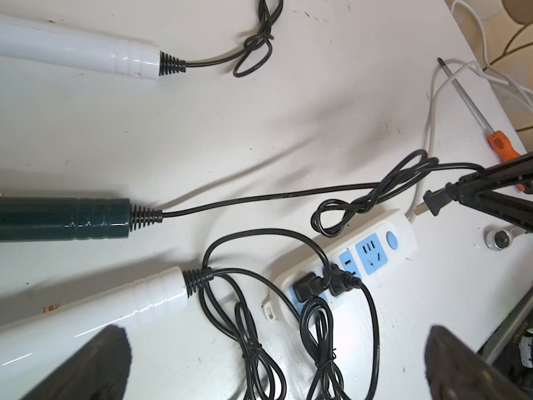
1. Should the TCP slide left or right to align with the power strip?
I'd say right.
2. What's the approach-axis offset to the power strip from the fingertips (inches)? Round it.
The power strip: 8 inches.
